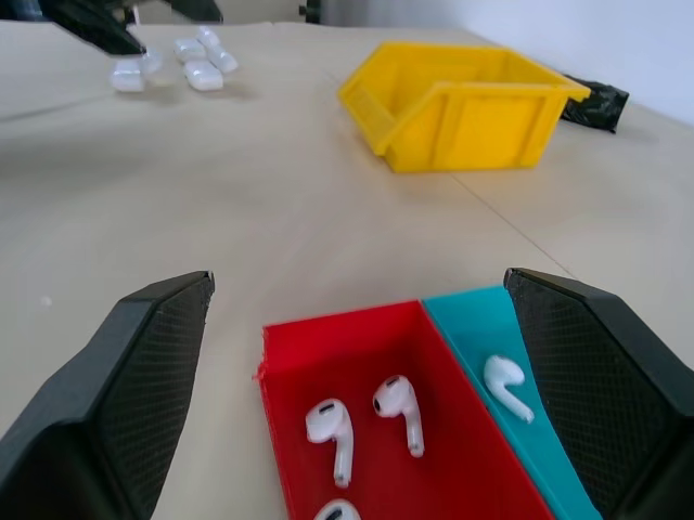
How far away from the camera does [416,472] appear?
182mm

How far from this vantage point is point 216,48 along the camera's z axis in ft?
1.683

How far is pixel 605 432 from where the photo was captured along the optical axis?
2.63 inches

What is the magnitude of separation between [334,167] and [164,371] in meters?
0.331

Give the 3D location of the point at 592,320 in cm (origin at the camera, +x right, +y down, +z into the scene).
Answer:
(4.2, 1.0, 7.0)

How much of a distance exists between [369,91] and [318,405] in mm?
317

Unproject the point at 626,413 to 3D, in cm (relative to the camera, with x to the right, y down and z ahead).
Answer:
(4.2, 2.3, 6.3)

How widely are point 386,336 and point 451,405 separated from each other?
4.5 centimetres

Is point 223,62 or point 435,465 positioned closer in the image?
point 435,465

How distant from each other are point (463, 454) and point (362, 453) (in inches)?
1.72

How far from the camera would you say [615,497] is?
0.064 metres

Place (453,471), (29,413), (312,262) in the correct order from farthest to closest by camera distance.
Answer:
(312,262)
(453,471)
(29,413)

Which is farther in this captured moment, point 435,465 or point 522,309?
point 435,465

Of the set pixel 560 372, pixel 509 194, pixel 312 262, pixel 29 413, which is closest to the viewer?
pixel 29 413

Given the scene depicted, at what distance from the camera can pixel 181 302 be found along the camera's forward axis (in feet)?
0.274

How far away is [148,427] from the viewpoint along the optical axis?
0.066 meters

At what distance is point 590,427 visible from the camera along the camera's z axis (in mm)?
70

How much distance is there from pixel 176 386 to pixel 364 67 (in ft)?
1.331

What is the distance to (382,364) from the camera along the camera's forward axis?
22.0cm

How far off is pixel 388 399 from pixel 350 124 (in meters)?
0.341

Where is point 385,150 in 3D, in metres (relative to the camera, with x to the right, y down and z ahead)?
(0.039, -0.097, 0.379)

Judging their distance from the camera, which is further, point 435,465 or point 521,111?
point 521,111

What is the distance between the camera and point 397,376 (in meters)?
0.207
